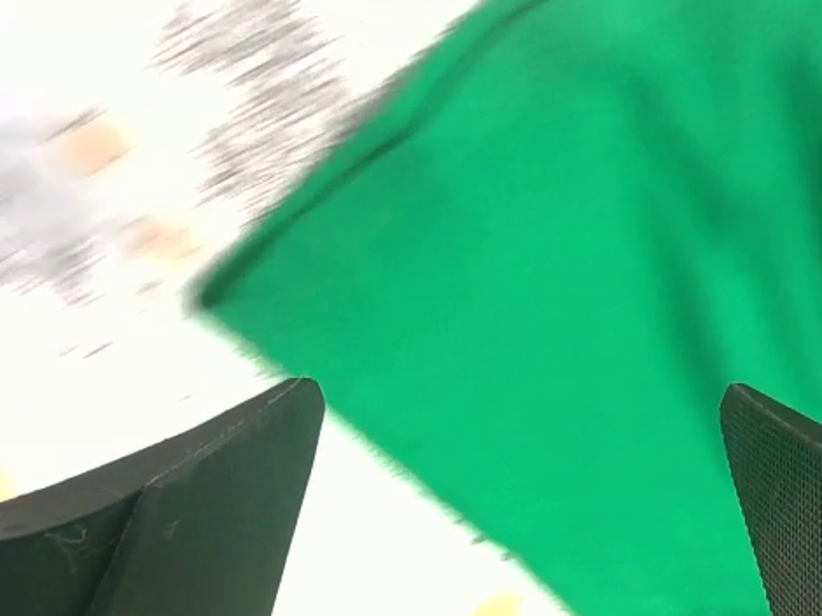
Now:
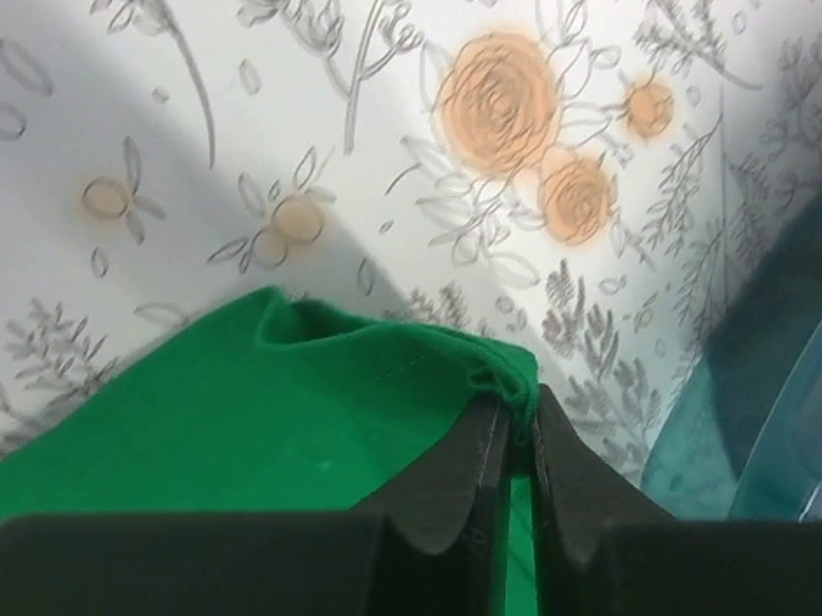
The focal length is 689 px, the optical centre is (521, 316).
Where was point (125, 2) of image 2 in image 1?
out of view
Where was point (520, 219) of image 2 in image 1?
out of view
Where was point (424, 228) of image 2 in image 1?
out of view
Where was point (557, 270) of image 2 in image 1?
out of view
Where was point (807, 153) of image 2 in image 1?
out of view
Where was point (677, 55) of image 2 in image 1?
out of view
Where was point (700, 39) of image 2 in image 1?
out of view
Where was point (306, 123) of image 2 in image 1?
out of view
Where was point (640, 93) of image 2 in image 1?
out of view
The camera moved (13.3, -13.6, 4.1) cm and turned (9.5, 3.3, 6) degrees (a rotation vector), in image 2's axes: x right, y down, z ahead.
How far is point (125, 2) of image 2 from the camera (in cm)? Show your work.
Match in image 1: out of view, so can't triangulate
Depth ~ 14.2 cm
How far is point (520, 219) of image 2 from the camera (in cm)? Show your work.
Match in image 1: out of view, so can't triangulate
Depth ~ 21.0 cm
